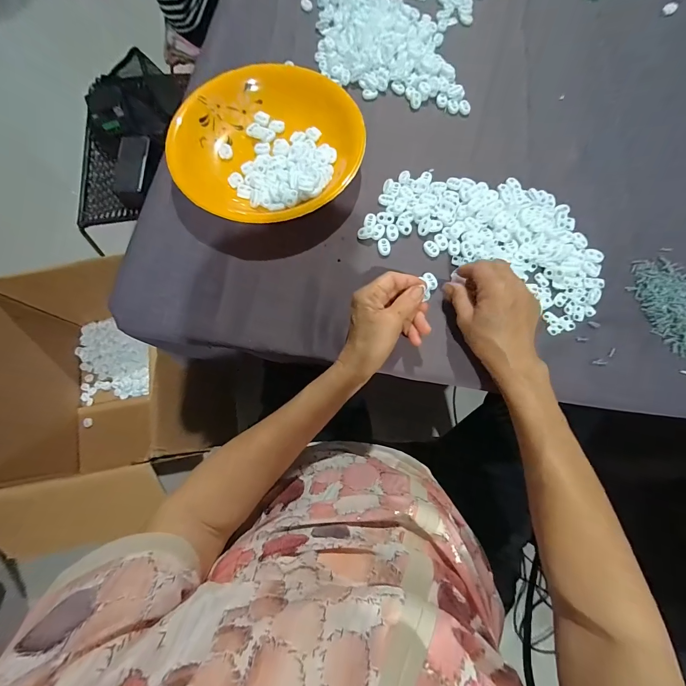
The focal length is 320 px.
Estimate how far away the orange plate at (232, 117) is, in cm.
42.3
